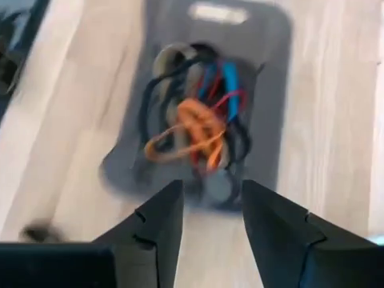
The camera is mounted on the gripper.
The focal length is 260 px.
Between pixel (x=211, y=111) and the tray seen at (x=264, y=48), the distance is 4 in.
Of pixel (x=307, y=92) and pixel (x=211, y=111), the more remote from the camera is pixel (x=307, y=92).
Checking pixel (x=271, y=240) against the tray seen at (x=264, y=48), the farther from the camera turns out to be the tray seen at (x=264, y=48).
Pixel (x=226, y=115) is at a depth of 10 in.
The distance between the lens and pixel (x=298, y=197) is 11 in.
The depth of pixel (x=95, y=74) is 12 in.
